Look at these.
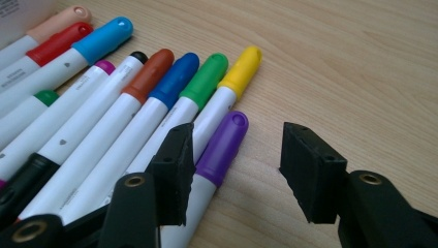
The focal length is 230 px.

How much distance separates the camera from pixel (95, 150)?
4.8 inches
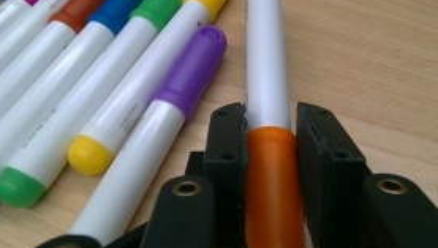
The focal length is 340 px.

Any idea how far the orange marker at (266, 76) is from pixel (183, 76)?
1.7 inches
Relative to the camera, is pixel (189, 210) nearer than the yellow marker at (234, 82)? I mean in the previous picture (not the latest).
yes
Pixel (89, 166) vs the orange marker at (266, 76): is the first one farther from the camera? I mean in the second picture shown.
yes
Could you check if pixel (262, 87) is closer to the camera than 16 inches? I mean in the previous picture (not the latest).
yes
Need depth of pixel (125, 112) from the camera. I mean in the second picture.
5.2 inches
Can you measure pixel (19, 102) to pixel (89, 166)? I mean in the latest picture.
1.5 inches
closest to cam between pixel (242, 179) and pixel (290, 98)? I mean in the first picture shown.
pixel (242, 179)
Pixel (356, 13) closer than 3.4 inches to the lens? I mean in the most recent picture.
no
